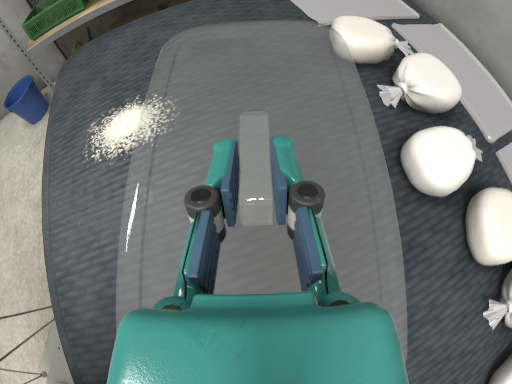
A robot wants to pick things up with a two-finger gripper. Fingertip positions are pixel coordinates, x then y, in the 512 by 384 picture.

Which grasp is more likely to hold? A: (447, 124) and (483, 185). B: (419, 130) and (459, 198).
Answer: B

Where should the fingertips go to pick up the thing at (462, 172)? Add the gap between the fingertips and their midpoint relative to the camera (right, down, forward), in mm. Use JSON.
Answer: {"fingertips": [[400, 139], [458, 193]], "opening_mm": 90, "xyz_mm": [189, -27, 231]}

